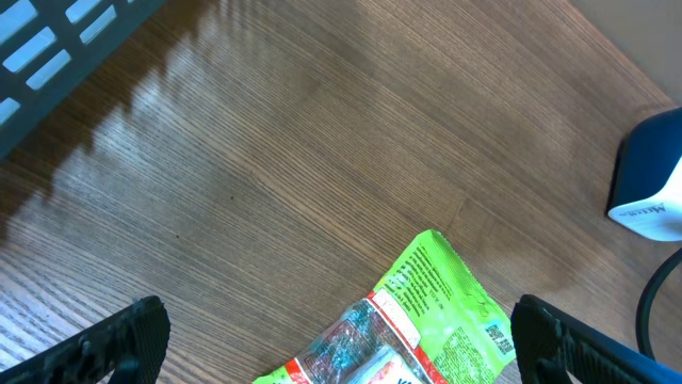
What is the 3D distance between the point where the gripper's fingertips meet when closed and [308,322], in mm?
173

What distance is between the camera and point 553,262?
33.2cm

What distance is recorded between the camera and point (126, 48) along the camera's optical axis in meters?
0.245

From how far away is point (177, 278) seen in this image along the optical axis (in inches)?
9.20

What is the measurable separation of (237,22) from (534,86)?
0.981ft

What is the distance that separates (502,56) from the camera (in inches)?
13.89

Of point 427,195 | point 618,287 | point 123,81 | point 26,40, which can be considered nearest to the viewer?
point 26,40

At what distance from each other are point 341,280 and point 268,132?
0.127 m

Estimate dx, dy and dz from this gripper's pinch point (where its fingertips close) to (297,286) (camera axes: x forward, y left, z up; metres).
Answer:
(0.161, 0.032, -0.036)

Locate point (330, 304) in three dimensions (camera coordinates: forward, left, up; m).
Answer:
(0.262, 0.008, -0.085)

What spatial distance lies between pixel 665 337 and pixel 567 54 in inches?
12.60

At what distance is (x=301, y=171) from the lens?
271mm

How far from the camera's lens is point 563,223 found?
0.343 metres

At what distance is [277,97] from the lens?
27.4 centimetres

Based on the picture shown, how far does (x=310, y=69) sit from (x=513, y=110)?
0.208 m

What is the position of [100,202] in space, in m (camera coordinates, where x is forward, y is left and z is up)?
(0.226, 0.159, -0.006)

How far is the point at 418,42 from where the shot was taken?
1.061 ft

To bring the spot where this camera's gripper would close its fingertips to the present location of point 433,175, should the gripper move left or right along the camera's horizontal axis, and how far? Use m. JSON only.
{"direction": "right", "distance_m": 0.082}

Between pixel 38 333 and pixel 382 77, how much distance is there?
30.4cm

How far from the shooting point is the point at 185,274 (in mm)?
236

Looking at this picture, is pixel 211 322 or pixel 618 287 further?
pixel 618 287

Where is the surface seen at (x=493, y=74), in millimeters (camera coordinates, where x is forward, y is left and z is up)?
(345, -153, 119)

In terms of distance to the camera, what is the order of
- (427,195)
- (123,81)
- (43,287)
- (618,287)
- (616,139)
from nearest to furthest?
(43,287) → (123,81) → (427,195) → (618,287) → (616,139)

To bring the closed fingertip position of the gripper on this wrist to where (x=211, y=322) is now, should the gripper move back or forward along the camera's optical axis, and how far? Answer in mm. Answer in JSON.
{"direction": "forward", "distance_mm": 141}

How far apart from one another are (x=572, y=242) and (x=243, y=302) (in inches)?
12.53

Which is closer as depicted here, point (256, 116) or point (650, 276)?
point (256, 116)

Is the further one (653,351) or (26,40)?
(653,351)
